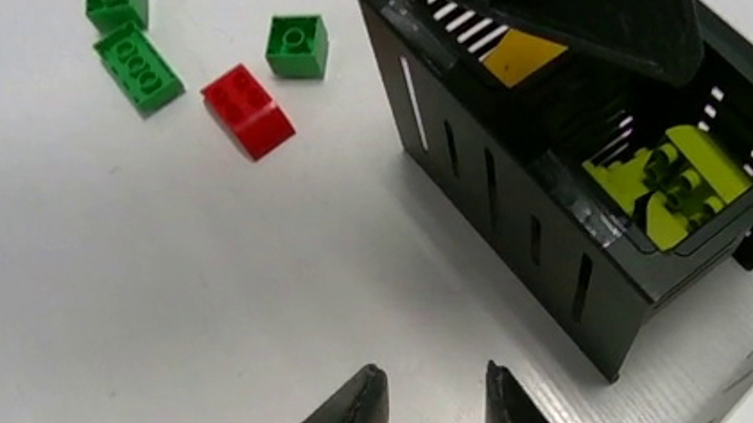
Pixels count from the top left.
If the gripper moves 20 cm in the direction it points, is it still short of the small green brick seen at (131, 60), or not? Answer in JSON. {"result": true}
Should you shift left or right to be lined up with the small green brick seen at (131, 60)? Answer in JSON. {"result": "left"}
